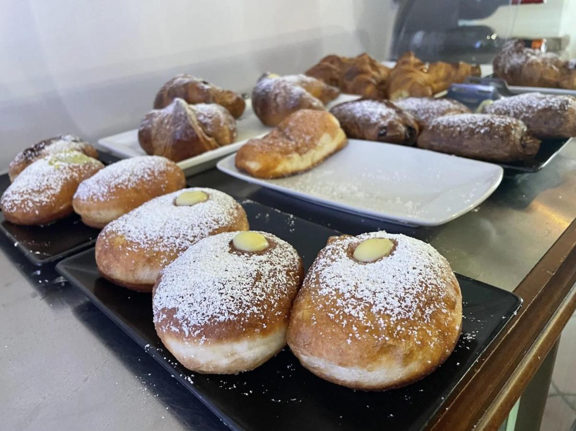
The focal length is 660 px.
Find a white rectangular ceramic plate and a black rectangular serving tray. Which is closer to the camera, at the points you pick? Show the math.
White rectangular ceramic plate: at (390, 183), depth ≈ 60.6 cm
Black rectangular serving tray: at (284, 373), depth ≈ 37.0 cm
Compare the depths: 37.0 < 60.6
Closer: black rectangular serving tray
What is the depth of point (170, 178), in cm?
57.3
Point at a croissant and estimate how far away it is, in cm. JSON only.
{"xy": [185, 130], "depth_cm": 67.7}
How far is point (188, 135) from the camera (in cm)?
67.7
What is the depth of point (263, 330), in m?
0.37
